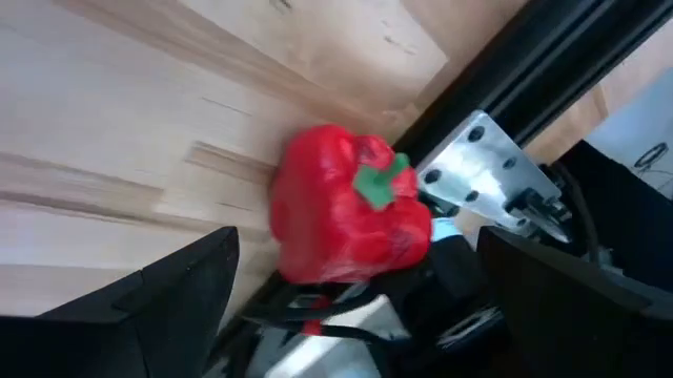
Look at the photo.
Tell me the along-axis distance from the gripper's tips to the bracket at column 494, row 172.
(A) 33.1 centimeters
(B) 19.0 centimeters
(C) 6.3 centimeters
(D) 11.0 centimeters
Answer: D
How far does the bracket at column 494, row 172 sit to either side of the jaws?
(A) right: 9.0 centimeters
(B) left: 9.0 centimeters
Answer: A
